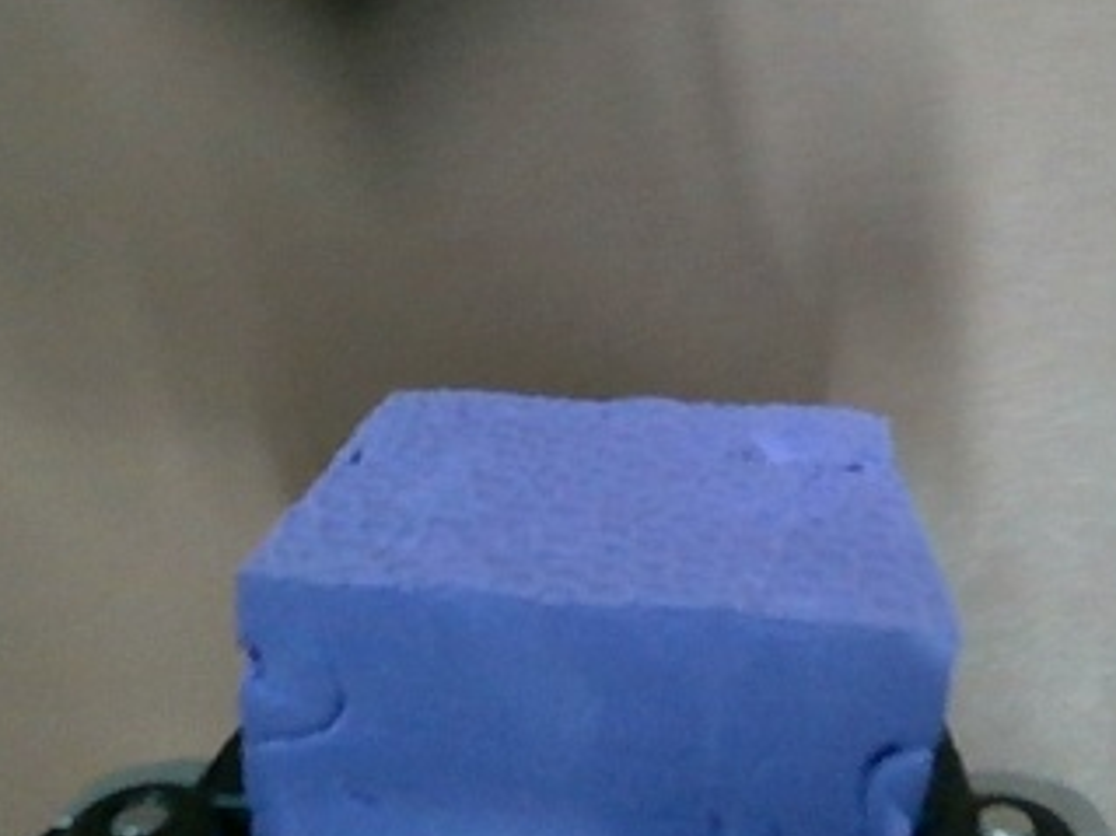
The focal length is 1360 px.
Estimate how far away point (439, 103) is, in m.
0.179
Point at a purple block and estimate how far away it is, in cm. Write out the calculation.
Position in the image: (596, 687)
Edge pixels: (246, 722), (942, 722)
Size in the image = 942 − 246 = 696 px
Physical size ≈ 5.6 cm
Depth = focal length × physical size / size in the image = 1360 × 5.6 / 696 = 10.9 cm
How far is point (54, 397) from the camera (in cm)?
18.9
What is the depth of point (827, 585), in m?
0.111
